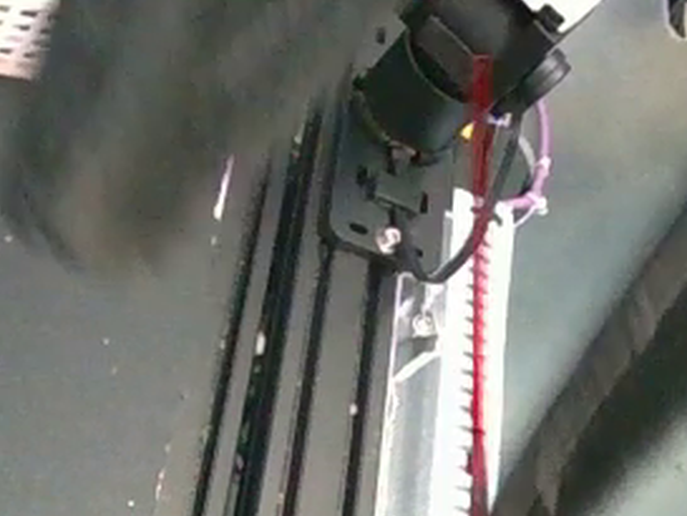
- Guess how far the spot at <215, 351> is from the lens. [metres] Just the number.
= 0.47
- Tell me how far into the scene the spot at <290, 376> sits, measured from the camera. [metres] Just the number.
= 0.48
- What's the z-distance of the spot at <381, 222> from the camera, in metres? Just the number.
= 0.54
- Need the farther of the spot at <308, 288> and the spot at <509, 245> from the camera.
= spot at <509, 245>
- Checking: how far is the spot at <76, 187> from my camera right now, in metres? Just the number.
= 0.07
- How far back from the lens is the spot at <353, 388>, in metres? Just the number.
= 0.50
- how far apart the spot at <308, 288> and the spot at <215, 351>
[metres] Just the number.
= 0.06
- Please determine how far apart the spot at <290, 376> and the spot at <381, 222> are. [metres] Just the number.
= 0.11
